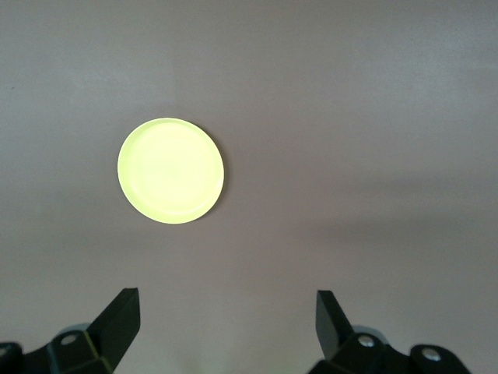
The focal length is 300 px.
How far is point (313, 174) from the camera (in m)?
0.53
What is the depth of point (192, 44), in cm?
48.8
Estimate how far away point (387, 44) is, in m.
0.48
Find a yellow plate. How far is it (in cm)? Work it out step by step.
Location: (170, 163)
Edge pixels: (117, 171), (223, 171)
Span in pixels = 223 - 117 = 106 px
Real span ≈ 18.5 cm
Distance = focal length * real span / span in pixels = 300 * 18.5 / 106 = 52.4 cm
